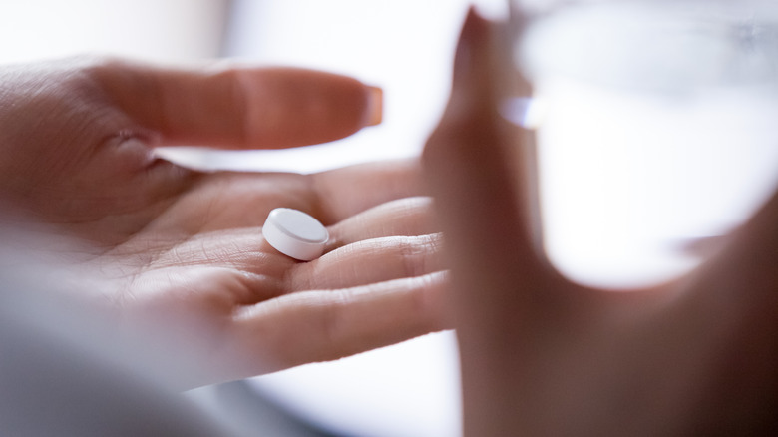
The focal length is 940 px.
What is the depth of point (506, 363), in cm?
12.7
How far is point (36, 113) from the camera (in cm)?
18.3
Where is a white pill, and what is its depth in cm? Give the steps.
Location: (295, 233)
Opposite edges: (265, 220), (323, 246)
Apparent size = sqrt((323 - 265)^2 + (246 - 220)^2) = 64 px
Actual size: about 1.1 cm
Depth = focal length * actual size / apparent size = 940 * 1.1 / 64 = 16.2 cm
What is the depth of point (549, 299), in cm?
12.3
